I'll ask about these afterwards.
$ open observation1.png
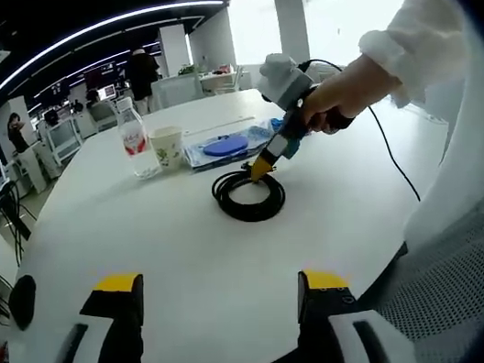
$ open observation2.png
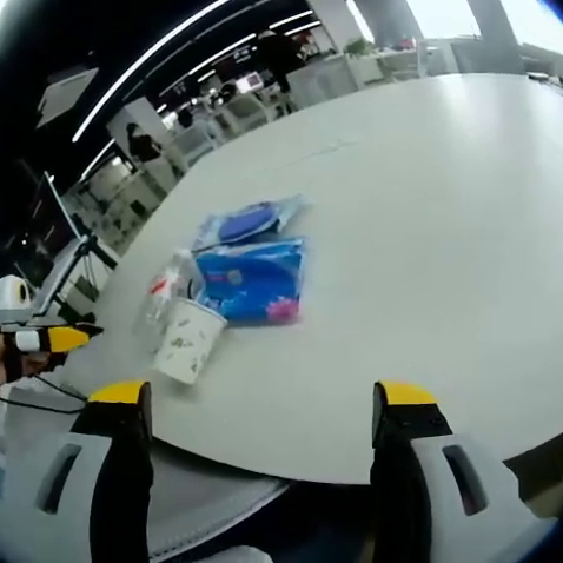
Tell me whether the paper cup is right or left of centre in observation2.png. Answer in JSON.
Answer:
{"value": "left"}
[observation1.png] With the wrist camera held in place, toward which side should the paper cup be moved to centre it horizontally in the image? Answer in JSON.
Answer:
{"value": "right"}
